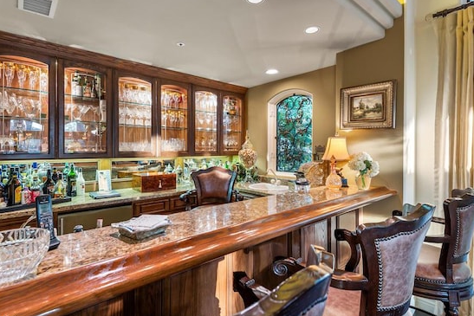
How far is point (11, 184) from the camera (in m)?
2.428
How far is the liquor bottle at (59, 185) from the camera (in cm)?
283.9
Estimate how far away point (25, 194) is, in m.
2.492
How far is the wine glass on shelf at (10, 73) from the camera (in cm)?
252.3
